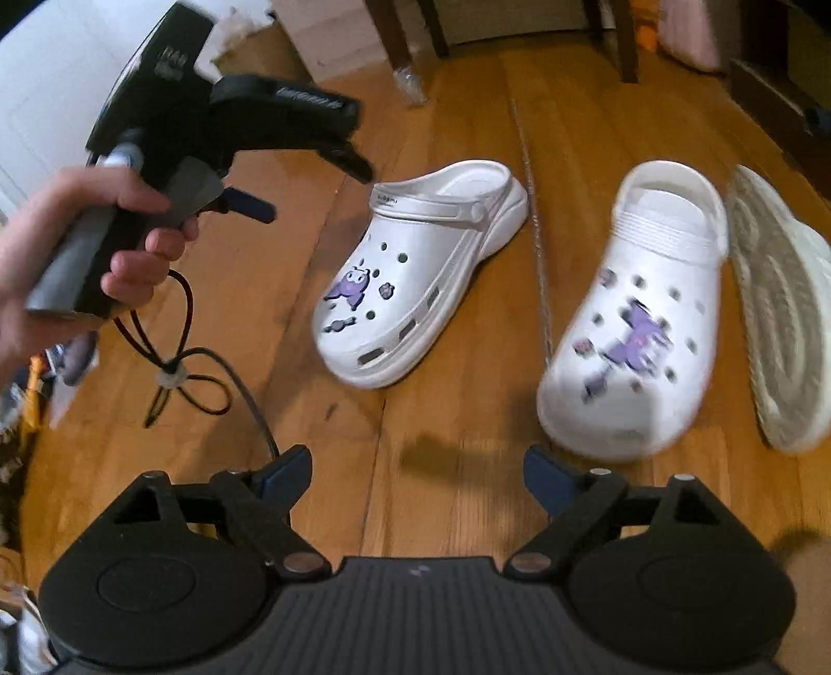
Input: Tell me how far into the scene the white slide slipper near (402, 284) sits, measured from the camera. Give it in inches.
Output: 11.7in.
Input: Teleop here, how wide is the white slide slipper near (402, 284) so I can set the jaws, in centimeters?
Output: 10.0cm.
